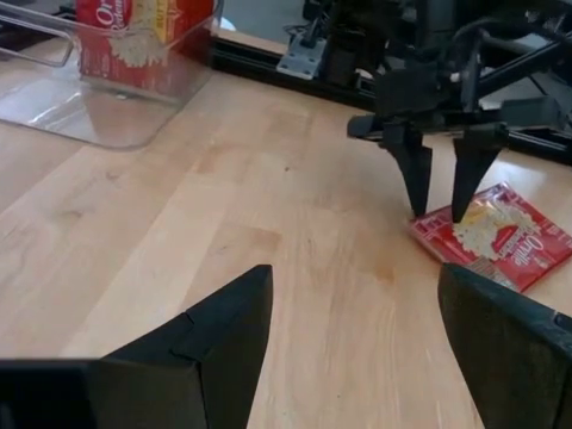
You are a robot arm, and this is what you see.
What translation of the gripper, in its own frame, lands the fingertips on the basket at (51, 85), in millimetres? 283 mm to the left; 50 mm up; 310 mm forward
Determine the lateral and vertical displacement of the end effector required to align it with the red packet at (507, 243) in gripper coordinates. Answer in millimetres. 153 mm to the right; 82 mm down
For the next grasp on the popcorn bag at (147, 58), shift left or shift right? Left
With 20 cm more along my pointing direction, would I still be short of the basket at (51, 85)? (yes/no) Yes
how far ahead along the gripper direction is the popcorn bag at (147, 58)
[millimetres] 290 mm
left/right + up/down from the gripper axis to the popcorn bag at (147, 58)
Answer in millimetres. 174 mm to the left; 73 mm up
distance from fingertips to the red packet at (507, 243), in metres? 0.277 m
